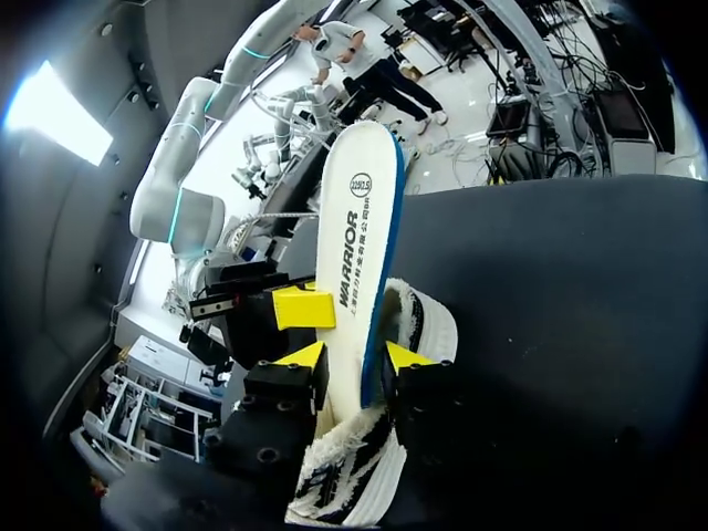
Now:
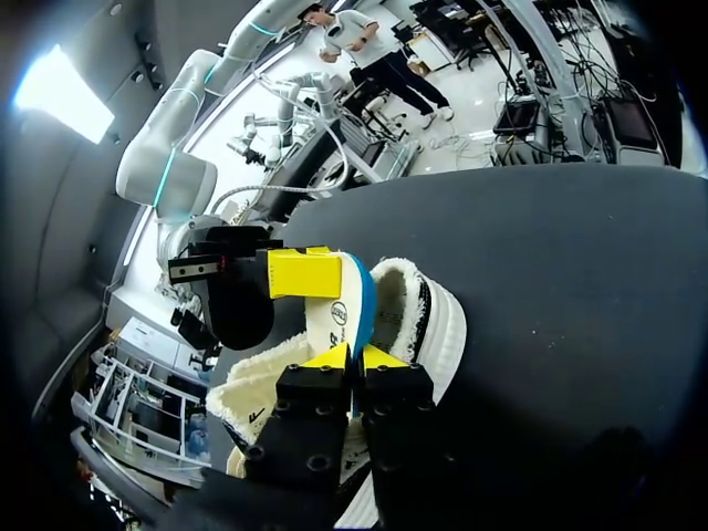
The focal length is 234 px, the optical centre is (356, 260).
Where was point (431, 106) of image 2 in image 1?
[425, 111]
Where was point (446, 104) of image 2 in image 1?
[439, 108]
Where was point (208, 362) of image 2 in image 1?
[220, 377]
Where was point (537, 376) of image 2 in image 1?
[512, 380]
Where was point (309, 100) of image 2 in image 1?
[304, 112]
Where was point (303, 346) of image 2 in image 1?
hidden
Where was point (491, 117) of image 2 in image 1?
[484, 119]
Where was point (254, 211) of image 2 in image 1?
[257, 227]
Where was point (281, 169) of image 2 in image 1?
[281, 185]
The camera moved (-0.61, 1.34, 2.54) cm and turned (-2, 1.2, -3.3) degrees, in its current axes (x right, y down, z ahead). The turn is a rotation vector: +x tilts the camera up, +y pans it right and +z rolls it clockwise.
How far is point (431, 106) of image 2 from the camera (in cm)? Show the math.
Match in image 1: (425, 111)
Lens distortion: too large to triangulate
Depth by eye ≈ 200.3 cm
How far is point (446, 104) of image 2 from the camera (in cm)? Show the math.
Match in image 1: (439, 108)
Lens distortion: too large to triangulate
Depth by eye ≈ 180.7 cm
